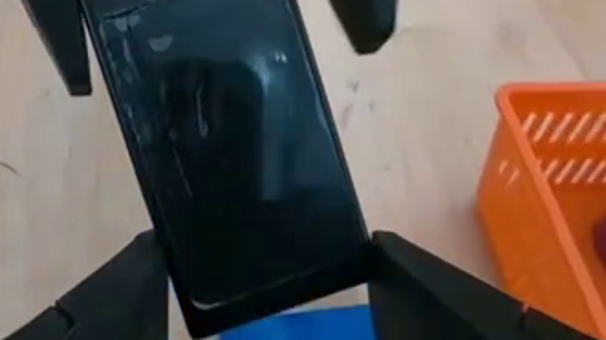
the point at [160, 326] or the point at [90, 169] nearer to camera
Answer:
The point at [160, 326]
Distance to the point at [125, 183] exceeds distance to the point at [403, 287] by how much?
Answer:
Approximately 14.1 centimetres
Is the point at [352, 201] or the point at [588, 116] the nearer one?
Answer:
The point at [352, 201]
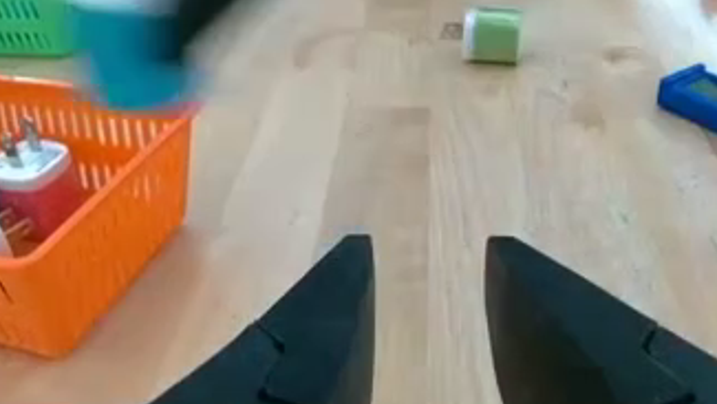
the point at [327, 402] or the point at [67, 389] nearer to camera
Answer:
The point at [327, 402]
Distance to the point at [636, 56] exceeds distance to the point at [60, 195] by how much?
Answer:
Approximately 13.1 centimetres
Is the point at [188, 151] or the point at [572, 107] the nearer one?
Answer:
The point at [188, 151]
